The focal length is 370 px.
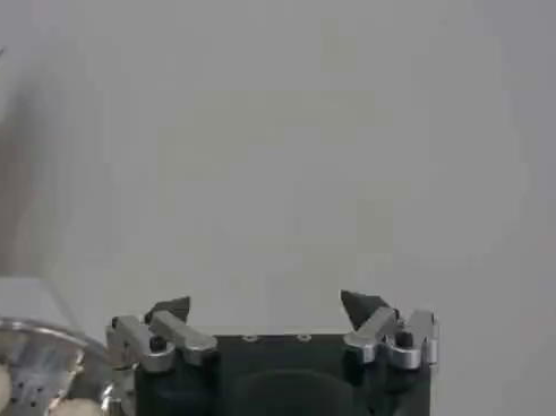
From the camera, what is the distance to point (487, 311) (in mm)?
424

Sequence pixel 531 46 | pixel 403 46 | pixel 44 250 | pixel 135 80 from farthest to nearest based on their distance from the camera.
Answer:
pixel 44 250, pixel 135 80, pixel 403 46, pixel 531 46

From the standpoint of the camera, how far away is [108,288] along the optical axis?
2.472ft

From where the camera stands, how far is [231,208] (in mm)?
618

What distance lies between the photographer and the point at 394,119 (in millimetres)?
509

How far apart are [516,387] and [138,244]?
0.633 m

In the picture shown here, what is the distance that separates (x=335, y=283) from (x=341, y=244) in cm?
5.3

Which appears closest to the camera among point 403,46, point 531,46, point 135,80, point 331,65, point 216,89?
point 531,46

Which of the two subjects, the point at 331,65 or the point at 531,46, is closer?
the point at 531,46

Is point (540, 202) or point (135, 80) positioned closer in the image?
point (540, 202)

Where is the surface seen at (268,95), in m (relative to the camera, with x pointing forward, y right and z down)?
(0.614, -0.016, -0.186)

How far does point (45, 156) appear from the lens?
0.966m

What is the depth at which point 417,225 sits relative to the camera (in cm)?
47.4

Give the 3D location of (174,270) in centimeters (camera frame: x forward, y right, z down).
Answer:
(66.3, -18.9, 11.5)

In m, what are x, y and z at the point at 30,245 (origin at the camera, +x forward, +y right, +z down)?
(0.947, -0.674, 0.103)

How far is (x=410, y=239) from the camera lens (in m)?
0.476

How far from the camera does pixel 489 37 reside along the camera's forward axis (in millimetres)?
467

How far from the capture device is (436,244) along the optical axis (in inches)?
18.14

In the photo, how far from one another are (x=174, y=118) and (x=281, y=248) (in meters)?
0.354

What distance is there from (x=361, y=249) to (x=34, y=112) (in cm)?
104.2

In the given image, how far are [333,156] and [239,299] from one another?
26.4 centimetres

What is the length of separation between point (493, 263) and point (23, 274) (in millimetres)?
1076

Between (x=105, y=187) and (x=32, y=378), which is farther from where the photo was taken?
(x=105, y=187)
